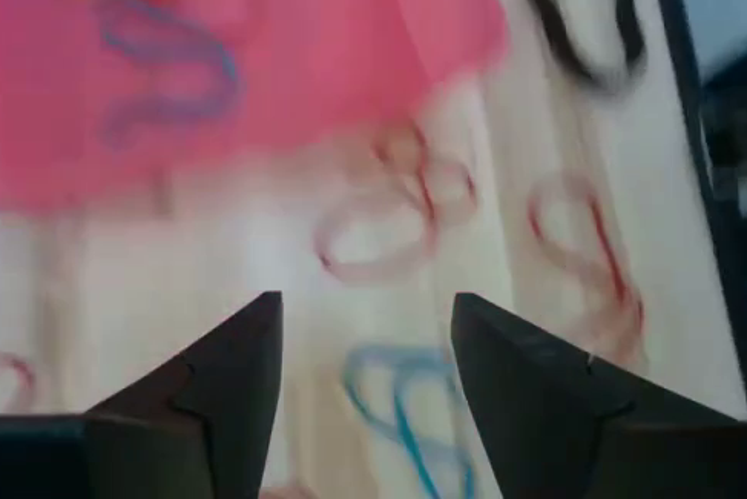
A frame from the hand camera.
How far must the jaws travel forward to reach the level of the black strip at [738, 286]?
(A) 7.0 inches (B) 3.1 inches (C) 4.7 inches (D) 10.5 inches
A
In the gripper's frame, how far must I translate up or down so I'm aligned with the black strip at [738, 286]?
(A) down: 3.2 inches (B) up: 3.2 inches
A
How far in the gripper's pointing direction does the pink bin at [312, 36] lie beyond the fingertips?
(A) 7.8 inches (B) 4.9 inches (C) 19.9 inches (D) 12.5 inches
A
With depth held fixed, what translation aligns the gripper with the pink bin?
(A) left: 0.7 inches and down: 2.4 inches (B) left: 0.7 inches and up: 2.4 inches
B
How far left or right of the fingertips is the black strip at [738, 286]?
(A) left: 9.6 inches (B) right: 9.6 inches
B
